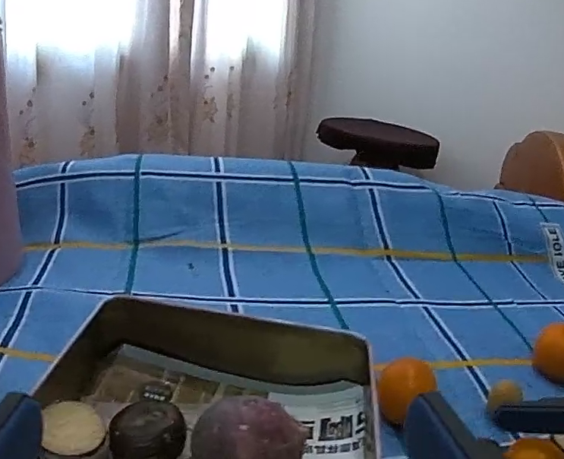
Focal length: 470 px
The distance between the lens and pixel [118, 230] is 40.7 cm.
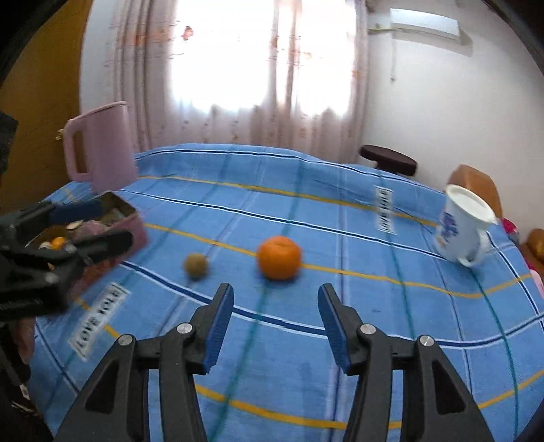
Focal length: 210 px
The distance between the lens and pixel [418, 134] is 167.2 cm.
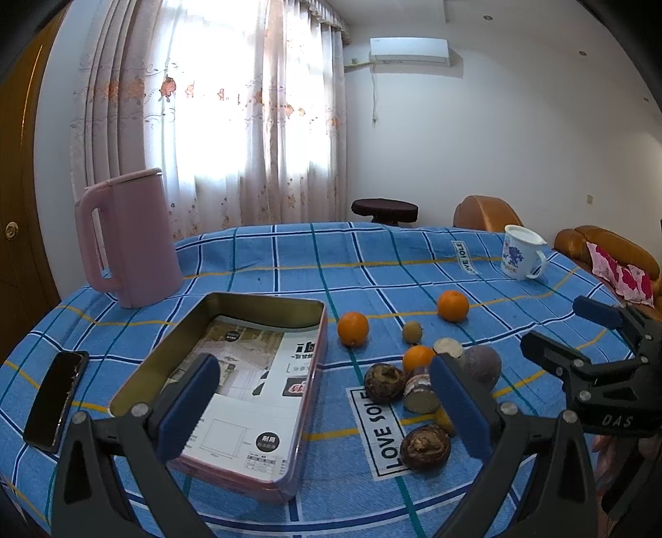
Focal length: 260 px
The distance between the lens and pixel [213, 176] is 112.2 cm.
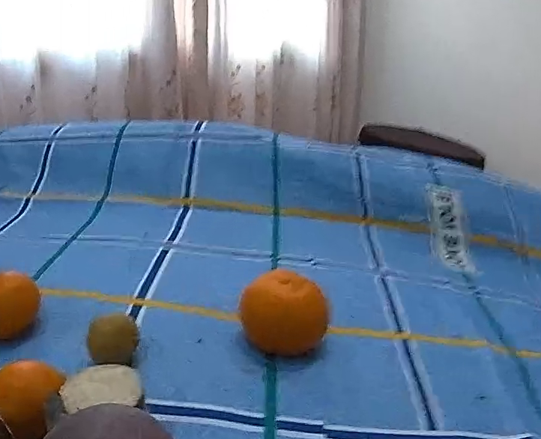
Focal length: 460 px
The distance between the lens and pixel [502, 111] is 216.9 cm.
